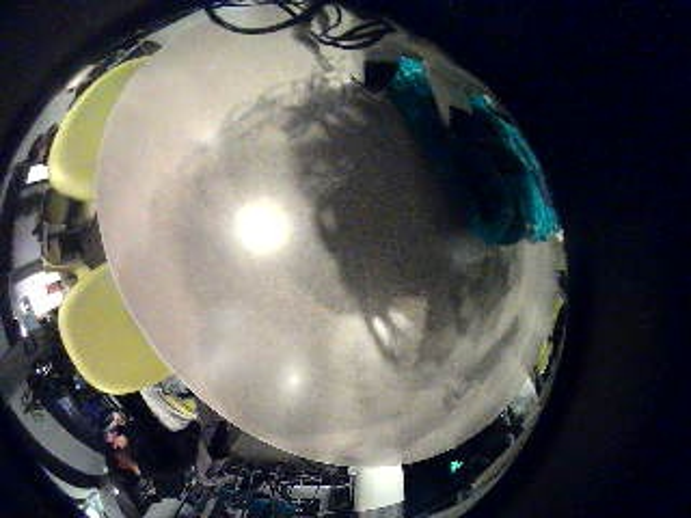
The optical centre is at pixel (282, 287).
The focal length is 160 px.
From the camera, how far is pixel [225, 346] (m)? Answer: 0.068 m.
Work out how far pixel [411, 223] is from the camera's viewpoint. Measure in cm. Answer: 3.6 cm.
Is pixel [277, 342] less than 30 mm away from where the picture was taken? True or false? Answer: False.
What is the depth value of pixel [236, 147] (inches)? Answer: 1.6 in.
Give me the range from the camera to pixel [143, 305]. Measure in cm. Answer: 7.7 cm.
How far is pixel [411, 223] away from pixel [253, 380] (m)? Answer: 0.089 m.
